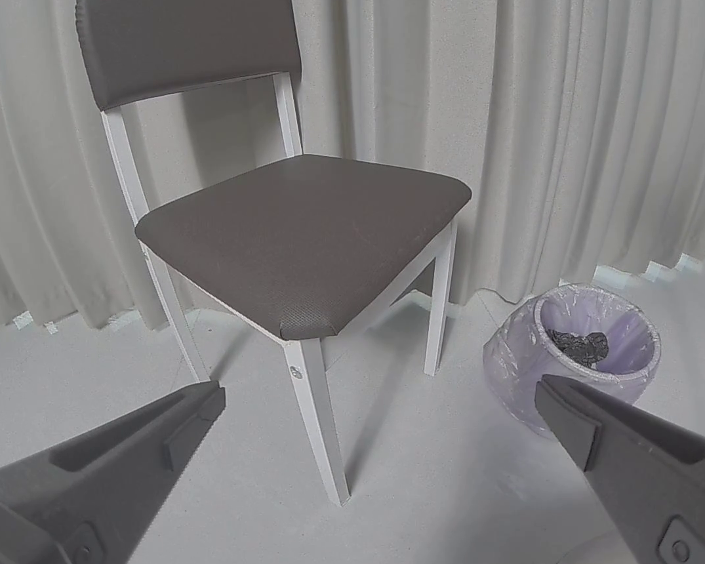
Estimate how far point (620, 29) lies from point (352, 256) in the physical scene. I need it in millimetres. Reply in plain English.
It's about 800 millimetres.
How far off is point (273, 65) from point (540, 12)? I need it in millimetres. Reply in plain English.
I get 541 millimetres.
Range to point (273, 65)? I need it in millimetres. Reply in plain English.
532 millimetres or so.
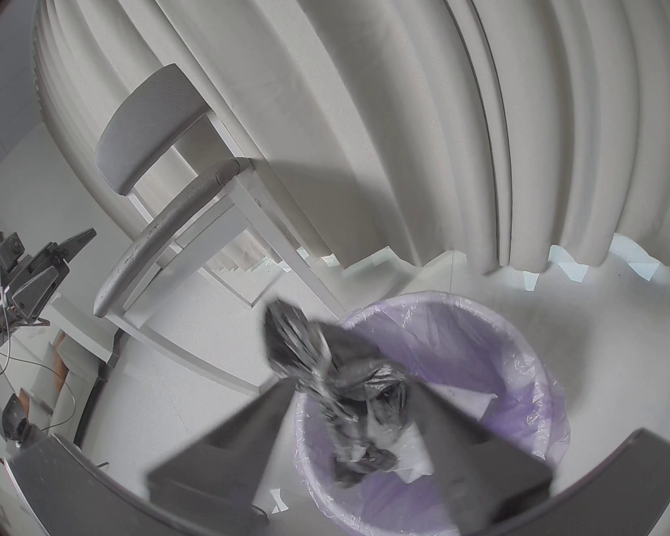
Estimate how far point (430, 176) lies from point (402, 282) in the physical scene. I need it in millimetres. Reply in plain English.
It's about 276 millimetres.
How far off is point (433, 172) from point (297, 325)? I need it in millimetres. Reply in plain English.
I get 386 millimetres.
Range to point (375, 101)? I need it in millimetres. Reply in plain English.
280 millimetres or so.
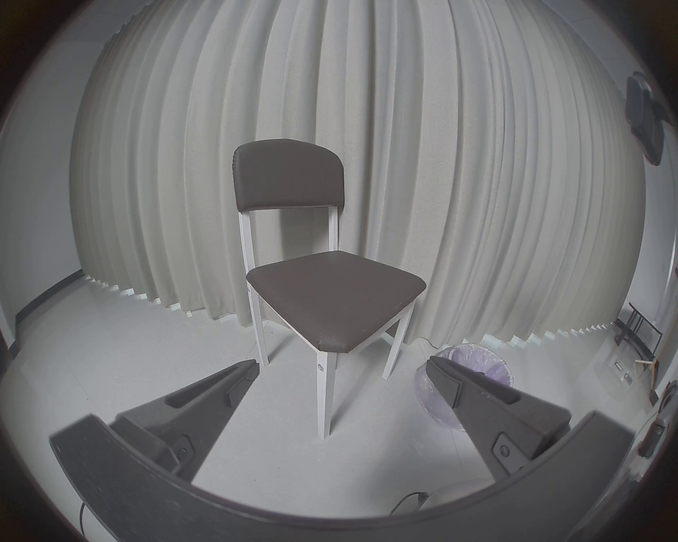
Estimate how far point (481, 270) lies from point (229, 155) in the physical scene. I need it in millimetres. Reply in plain English.
It's about 1113 millimetres.
How far off is point (202, 152) from point (427, 176)? I need it in millimetres. Reply in plain English.
I get 903 millimetres.
Range to point (481, 270)? I need it in millimetres. Reply in plain English.
640 millimetres or so.
